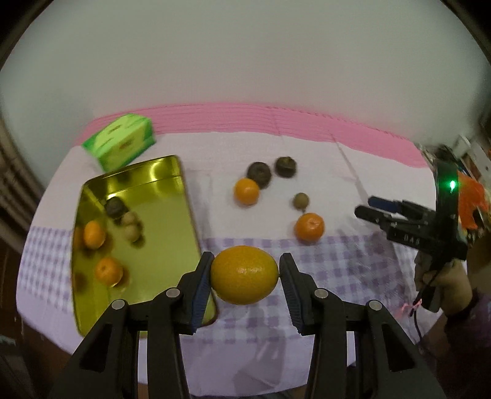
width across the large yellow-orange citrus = 39 millimetres
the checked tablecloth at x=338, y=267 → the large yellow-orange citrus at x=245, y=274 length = 205 millimetres
